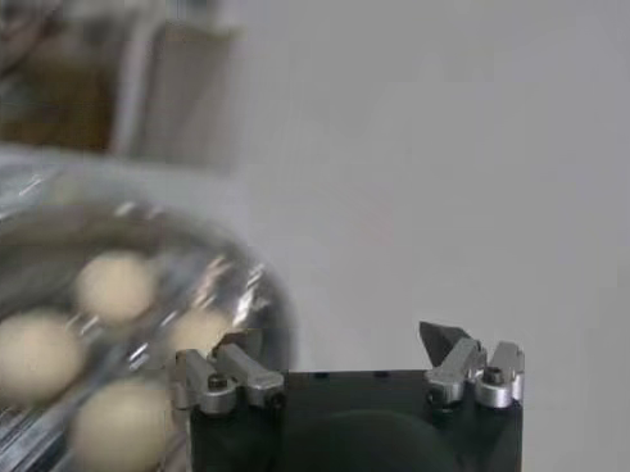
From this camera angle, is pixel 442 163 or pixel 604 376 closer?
pixel 604 376

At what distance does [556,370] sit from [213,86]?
933 millimetres

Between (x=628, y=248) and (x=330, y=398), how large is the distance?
32.1 cm

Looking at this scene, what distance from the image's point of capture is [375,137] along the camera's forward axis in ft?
1.899

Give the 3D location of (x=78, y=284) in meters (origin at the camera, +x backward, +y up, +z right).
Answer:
(-0.445, -0.050, -0.245)

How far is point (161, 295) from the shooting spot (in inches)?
18.84

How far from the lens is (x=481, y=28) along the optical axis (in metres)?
0.449

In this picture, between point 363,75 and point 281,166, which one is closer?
point 363,75

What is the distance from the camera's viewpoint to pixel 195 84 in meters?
1.104

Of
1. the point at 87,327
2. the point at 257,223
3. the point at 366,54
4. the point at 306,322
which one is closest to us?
the point at 87,327

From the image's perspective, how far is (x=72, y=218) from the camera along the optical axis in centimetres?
43.9

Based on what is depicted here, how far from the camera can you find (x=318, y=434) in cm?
13.4

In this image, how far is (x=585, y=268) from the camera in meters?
0.366

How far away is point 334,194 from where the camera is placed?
0.664 m

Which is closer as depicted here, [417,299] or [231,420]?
[231,420]

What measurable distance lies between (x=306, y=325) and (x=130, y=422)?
16.58 inches

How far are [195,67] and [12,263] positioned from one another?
0.822m

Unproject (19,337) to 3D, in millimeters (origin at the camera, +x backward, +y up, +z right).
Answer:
(-359, -85, -246)

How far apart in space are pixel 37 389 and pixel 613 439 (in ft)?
1.591

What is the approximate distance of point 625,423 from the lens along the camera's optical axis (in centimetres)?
33.6

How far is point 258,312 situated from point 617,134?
14.66 inches

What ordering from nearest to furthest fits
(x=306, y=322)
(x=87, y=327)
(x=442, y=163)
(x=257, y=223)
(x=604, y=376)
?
(x=604, y=376)
(x=87, y=327)
(x=442, y=163)
(x=306, y=322)
(x=257, y=223)

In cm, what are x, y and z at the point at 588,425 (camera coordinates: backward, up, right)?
(-35.6, -16.6, 24.1)
